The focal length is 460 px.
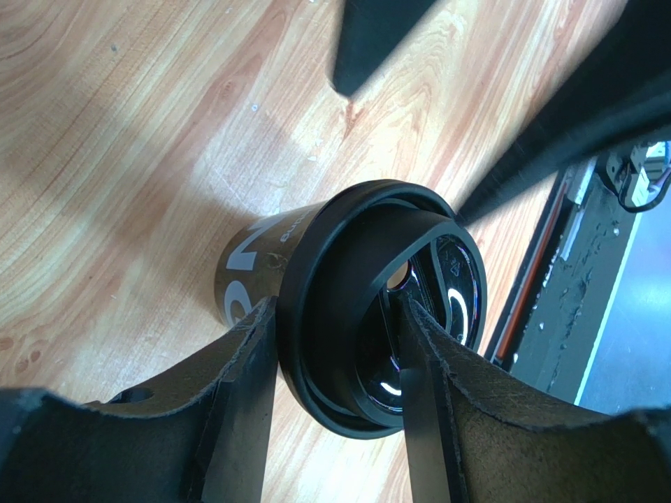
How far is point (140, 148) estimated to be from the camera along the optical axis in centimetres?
19.5

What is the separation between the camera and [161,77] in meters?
0.20

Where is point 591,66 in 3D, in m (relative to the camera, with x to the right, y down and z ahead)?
(0.045, -0.033, 0.079)

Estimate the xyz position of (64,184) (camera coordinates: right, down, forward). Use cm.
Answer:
(-10.7, -2.6, 17.9)

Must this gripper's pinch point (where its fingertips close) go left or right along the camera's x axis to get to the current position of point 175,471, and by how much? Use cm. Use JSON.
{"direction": "left", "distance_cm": 2.1}

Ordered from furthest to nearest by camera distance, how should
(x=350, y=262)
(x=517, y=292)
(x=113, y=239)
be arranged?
(x=517, y=292), (x=113, y=239), (x=350, y=262)

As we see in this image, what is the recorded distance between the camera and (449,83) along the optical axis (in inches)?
12.14

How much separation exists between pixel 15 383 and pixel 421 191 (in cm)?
16.8

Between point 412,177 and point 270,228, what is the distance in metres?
0.14

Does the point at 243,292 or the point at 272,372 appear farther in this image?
the point at 243,292

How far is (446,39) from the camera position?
11.98 inches

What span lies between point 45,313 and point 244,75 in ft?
0.45

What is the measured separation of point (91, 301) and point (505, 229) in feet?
0.96

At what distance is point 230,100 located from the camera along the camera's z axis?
217 millimetres

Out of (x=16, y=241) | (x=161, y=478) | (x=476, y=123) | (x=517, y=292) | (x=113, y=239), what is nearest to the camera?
(x=161, y=478)

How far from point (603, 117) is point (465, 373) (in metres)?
0.06

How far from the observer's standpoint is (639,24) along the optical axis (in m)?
0.07

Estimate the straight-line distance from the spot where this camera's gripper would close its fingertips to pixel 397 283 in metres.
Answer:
0.02

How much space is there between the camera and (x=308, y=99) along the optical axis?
243mm

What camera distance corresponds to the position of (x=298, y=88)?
0.783 feet

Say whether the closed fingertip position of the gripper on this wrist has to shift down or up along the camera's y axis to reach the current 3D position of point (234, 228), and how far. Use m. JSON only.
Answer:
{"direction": "up", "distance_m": 0.032}

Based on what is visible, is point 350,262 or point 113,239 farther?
point 113,239

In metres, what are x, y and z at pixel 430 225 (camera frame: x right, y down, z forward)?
(0.028, -0.008, 0.135)

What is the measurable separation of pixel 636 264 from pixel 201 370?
560 mm

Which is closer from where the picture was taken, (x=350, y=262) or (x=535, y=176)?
(x=535, y=176)

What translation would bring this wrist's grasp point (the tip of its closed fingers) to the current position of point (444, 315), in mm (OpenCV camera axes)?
(35, 1, 2)

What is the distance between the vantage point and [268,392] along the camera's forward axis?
0.343 ft
